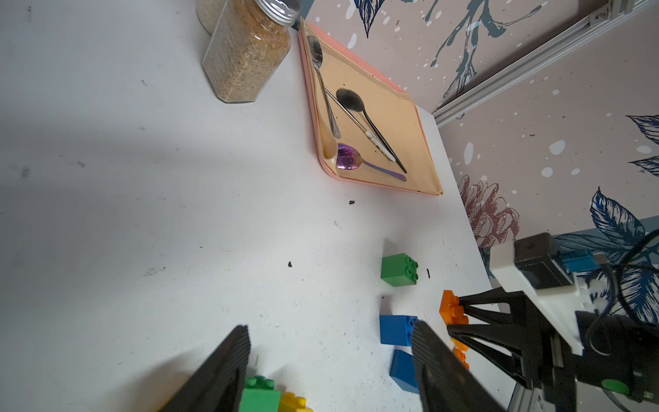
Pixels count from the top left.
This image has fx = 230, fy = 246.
Prompt: The tray at pixel (402, 121) is how far from the camera? Use cm.
Response: 54.1

Prompt: Point (120, 371) is how far from the camera? Use cm.
Response: 14.5

Prompt: The spice jar at pixel (245, 60) is how far from the camera? Use cm.
Response: 20.9

Prompt: Point (103, 341) is how far from the camera? Use cm.
Response: 14.4

Prompt: Point (193, 36) is how far from the camera? Use cm.
Response: 25.2

